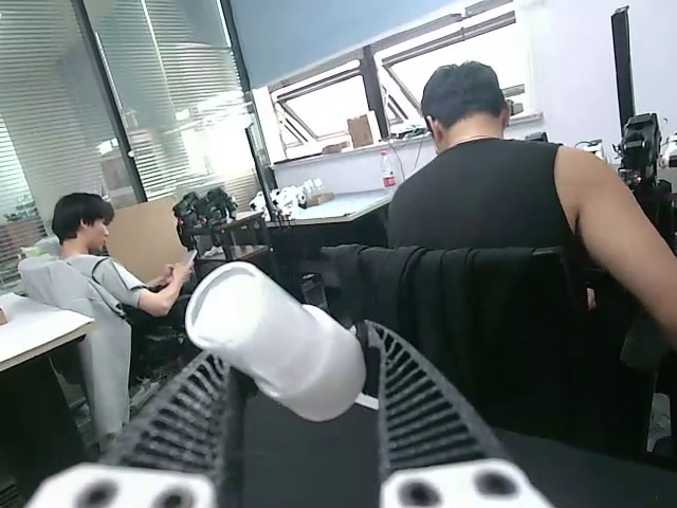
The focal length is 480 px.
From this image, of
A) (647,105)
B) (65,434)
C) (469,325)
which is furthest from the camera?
(647,105)

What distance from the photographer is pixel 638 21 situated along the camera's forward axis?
1.789 m

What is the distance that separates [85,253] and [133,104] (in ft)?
4.834

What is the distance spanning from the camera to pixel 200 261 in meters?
2.080

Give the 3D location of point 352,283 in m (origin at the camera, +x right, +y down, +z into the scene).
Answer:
(0.034, 0.059, 0.798)

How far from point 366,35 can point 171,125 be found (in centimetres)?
130.9

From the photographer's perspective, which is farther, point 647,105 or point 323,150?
point 323,150

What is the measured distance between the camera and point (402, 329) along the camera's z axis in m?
0.734

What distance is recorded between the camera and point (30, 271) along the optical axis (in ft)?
5.189

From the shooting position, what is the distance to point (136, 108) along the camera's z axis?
286.5 centimetres

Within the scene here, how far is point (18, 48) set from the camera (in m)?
2.453

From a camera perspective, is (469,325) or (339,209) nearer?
(469,325)

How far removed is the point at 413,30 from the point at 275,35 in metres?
0.965

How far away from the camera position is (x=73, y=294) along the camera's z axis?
1566 mm

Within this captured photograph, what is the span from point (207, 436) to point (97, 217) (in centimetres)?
182.9

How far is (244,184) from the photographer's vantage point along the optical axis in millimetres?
3328

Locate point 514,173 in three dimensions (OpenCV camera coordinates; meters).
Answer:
(0.274, -0.113, 0.723)

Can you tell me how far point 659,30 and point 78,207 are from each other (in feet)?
7.194

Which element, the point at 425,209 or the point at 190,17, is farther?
the point at 190,17

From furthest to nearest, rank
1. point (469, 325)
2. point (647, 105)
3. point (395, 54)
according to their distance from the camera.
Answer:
point (395, 54) > point (647, 105) > point (469, 325)

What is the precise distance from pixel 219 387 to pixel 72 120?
2977mm

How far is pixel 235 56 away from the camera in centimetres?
320.4

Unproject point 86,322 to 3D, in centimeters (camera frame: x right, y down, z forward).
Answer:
(-68.1, 20.6, 133.3)
